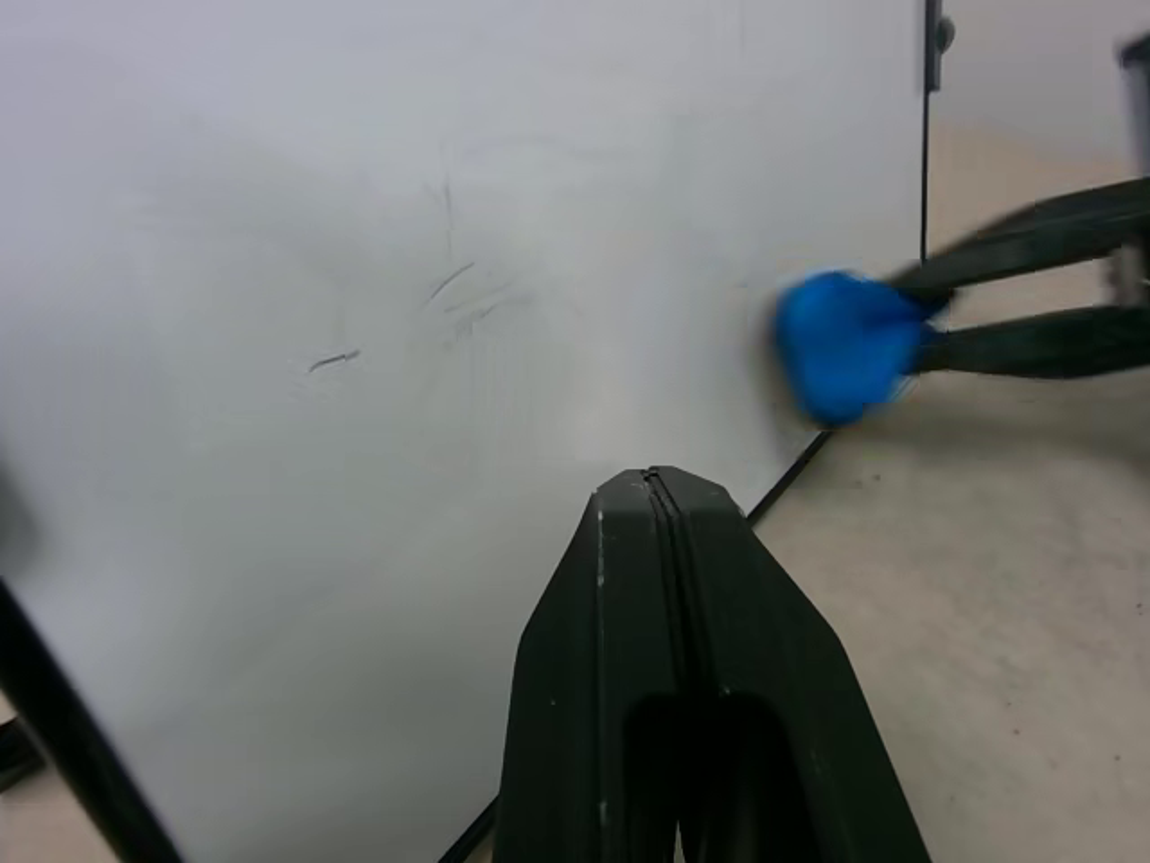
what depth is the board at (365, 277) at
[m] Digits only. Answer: 0.10
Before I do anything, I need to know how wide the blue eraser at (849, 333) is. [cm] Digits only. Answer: 4
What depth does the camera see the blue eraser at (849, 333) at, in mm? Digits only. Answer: 176
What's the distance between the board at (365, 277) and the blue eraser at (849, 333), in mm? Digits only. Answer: 125
